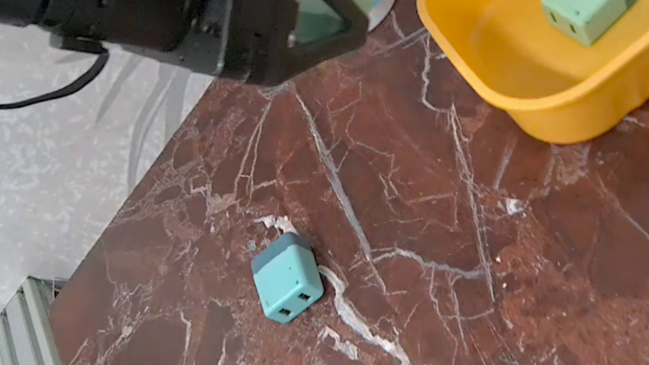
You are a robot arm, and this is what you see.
How wide is the teal-blue plug @ (290, 287) where the fingers would close on it, in inches? Number only.
Answer: 1.8
How far is the teal-blue plug @ (290, 287) from where the picture was taken, in inches? Number only.
Answer: 14.9
